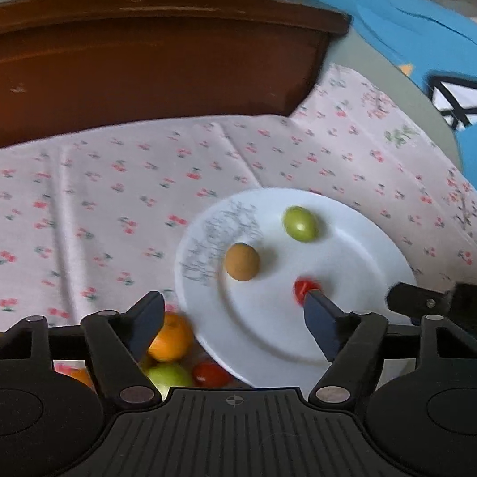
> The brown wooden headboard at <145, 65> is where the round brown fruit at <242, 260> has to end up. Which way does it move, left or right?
Left
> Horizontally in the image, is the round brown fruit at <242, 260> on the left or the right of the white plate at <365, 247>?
Left
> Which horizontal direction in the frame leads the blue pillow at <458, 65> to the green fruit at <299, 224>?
Left
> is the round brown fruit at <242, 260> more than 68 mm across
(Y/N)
N
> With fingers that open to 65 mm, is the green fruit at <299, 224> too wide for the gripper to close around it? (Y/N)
N
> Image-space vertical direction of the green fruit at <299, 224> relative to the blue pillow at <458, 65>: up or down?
Down
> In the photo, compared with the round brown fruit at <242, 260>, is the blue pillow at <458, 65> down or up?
Up
